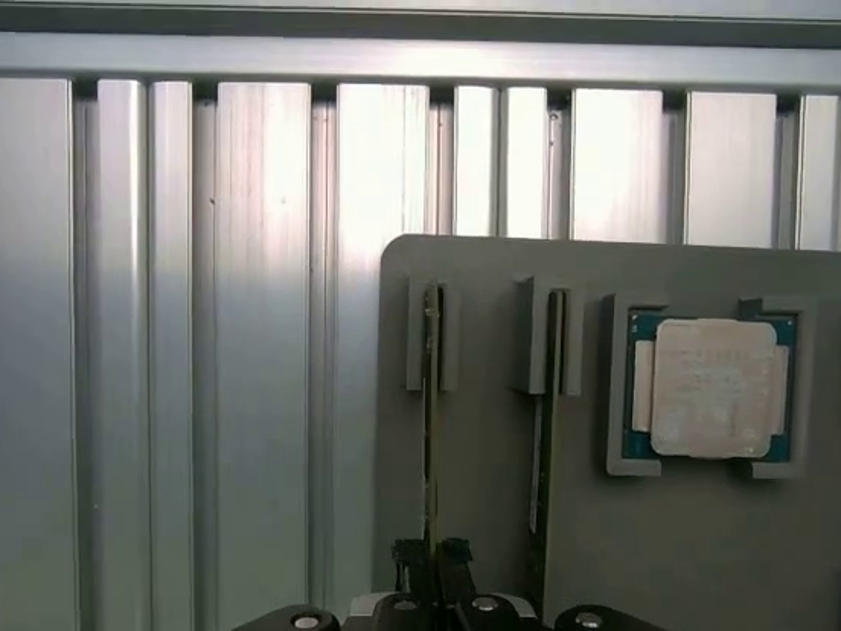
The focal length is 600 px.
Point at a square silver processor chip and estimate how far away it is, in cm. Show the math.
Position in the image: (715, 372)
Endpoints: (709, 458), (717, 318)
Apparent span = √((717 - 709)² + (458 - 318)²) = 140 px
Actual span ≈ 4.4 cm
Distance = focal length · actual span / apparent span = 600 · 4.4 / 140 = 18.9 cm
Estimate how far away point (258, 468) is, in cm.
20.6
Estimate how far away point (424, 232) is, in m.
0.204
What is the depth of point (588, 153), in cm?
20.4
